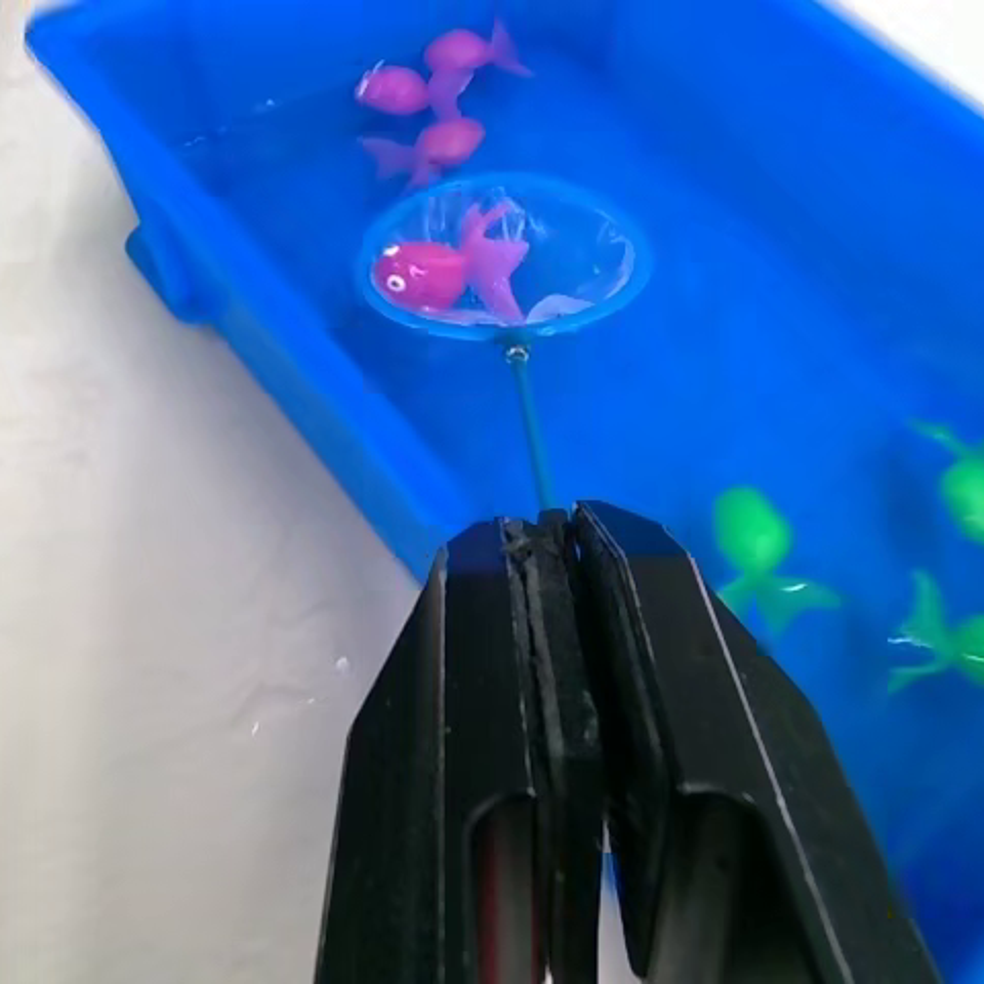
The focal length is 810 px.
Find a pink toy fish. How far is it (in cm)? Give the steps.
Position in the image: (423, 269)
Opposite edges: (382, 255), (520, 263)
Apparent size = √((520 - 382)² + (263 - 255)²) = 138 px
Physical size ≈ 3.7 cm
Distance = focal length · physical size / apparent size = 810 · 3.7 / 138 = 21.7 cm
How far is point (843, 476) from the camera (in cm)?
23.2
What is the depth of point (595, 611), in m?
0.074
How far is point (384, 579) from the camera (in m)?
0.226
